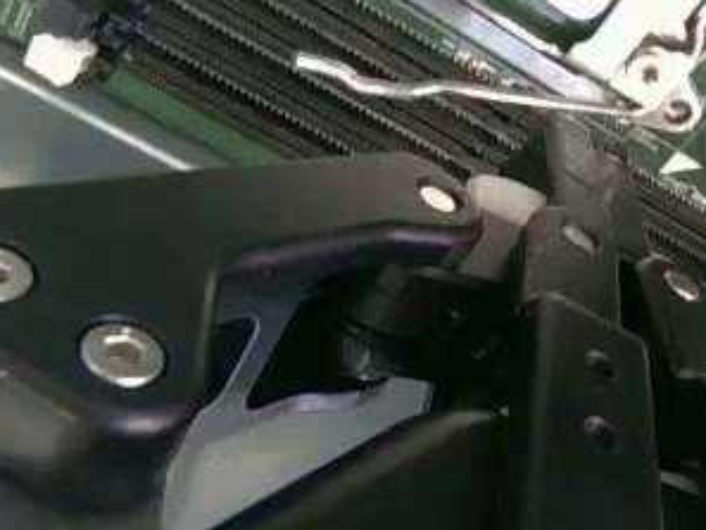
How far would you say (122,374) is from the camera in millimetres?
73

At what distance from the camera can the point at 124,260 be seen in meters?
0.083

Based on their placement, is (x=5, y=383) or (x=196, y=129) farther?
(x=196, y=129)

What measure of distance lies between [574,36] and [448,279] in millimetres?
85

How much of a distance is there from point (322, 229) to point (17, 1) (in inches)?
4.96

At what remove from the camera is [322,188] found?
4.09 inches

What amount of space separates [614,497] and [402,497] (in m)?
0.017

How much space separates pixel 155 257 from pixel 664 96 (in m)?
0.125

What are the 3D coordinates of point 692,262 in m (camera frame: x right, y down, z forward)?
(0.076, 0.000, 0.204)

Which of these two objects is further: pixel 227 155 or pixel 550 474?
pixel 227 155

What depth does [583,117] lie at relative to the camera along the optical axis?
190 millimetres

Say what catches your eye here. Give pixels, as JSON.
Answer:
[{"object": "thin wire latch lever", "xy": [462, 89]}]

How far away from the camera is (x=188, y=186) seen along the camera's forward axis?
0.313 feet

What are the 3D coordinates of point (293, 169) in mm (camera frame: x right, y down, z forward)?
(-6, -10, 105)

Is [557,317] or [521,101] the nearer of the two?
[557,317]

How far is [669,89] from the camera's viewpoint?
0.579 feet

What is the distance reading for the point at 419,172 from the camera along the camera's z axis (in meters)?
0.115

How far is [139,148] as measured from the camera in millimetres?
202
